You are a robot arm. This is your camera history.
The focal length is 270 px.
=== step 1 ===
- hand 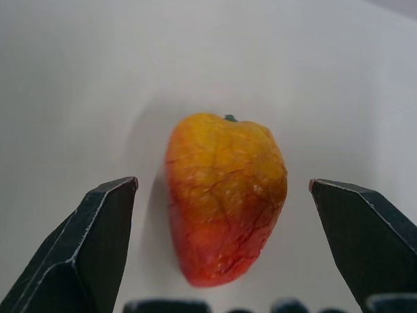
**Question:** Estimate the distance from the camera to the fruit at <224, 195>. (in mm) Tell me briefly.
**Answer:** 95 mm or so.

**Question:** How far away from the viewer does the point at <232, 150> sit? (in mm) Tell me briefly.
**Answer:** 101 mm, roughly.

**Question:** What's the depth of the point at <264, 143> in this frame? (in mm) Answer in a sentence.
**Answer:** It's 107 mm away.

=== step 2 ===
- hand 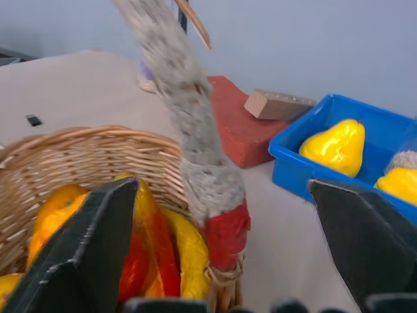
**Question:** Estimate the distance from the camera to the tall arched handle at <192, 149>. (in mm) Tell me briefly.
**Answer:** Looks like 81 mm.

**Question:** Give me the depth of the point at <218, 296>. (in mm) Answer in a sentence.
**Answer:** The point at <218, 296> sits about 127 mm away.

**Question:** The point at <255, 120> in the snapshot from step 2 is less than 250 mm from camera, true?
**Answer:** No

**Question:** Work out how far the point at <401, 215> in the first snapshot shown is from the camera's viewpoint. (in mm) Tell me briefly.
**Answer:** Roughly 68 mm.

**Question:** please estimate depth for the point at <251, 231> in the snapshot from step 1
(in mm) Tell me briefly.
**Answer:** Maybe 98 mm.

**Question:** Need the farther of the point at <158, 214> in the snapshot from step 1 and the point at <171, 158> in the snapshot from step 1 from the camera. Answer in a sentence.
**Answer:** The farther one is the point at <158, 214> in the snapshot from step 1.

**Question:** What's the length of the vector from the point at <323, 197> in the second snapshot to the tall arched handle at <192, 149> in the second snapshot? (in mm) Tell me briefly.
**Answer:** approx 49 mm

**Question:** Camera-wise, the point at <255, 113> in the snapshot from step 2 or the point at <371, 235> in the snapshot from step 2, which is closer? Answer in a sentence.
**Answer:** The point at <371, 235> in the snapshot from step 2 is nearer.

